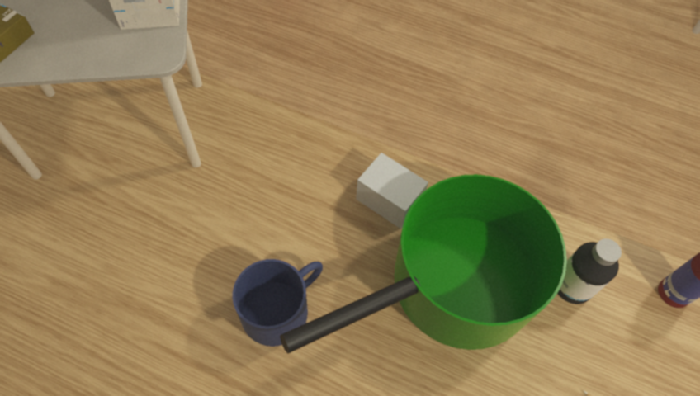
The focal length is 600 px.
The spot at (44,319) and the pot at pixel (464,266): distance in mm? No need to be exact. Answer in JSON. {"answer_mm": 560}
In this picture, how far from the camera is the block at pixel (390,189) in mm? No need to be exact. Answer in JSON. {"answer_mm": 821}
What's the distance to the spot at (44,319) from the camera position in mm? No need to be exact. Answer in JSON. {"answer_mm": 772}
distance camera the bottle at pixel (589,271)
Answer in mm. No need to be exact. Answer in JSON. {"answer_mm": 733}
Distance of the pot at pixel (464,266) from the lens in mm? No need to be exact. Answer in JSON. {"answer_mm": 824}
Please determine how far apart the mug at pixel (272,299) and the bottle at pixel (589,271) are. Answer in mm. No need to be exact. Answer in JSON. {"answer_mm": 405}
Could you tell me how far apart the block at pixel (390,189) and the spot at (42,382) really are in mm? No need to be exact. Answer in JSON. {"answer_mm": 503}
